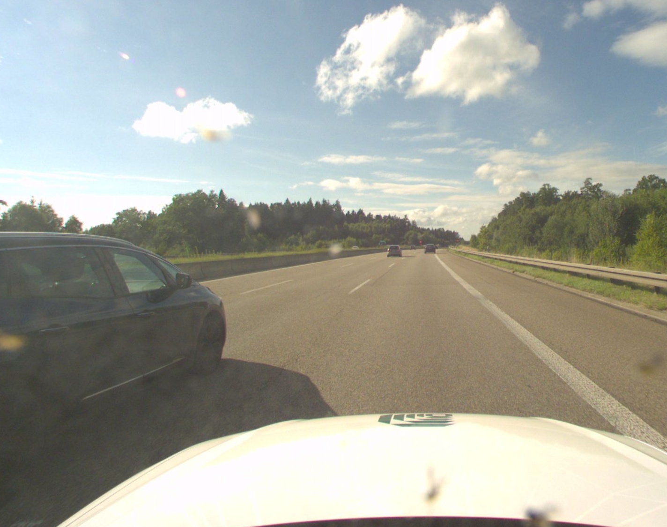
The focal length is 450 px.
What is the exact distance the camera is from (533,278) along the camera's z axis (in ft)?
62.7

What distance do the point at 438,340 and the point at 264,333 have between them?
3056 mm

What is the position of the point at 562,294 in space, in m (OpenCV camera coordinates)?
(6.70, 0.92, 12.35)

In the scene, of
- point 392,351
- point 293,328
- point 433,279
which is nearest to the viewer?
point 392,351

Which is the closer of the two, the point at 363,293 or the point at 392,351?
the point at 392,351

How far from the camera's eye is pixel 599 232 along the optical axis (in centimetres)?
5771

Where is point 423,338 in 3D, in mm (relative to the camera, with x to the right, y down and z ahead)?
(1487, 1193, 7253)

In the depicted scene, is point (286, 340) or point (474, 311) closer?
point (286, 340)

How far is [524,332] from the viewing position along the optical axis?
7374mm

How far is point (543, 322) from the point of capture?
826cm

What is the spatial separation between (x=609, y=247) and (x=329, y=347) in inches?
1364

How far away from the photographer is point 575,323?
8.12 m

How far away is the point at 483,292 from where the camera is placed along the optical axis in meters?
13.8

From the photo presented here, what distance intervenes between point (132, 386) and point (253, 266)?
2617cm

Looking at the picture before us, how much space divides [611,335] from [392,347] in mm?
3669

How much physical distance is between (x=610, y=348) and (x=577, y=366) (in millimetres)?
1172

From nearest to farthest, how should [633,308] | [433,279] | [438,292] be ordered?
[633,308] → [438,292] → [433,279]

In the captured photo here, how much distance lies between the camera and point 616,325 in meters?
7.71

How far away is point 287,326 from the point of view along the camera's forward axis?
9.07 meters

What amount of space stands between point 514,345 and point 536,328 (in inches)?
59.6

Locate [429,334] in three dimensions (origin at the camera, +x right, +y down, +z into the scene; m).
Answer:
(1.67, 1.18, 7.60)

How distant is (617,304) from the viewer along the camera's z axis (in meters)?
10.7

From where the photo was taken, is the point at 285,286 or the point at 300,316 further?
the point at 285,286
